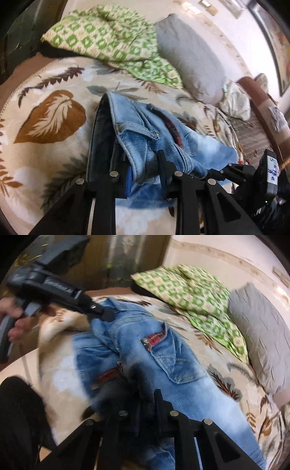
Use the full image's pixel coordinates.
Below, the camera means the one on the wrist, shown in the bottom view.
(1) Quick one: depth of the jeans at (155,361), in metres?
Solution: I'd say 0.140 m.
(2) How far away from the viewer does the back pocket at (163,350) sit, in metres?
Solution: It's 0.150 m away.
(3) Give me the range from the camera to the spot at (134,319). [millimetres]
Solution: Estimated at 170 mm.
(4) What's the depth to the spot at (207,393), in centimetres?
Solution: About 12.9 cm from the camera.
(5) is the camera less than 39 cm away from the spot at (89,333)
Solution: Yes.
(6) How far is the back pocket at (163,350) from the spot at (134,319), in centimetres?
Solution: It's about 7.0 cm.
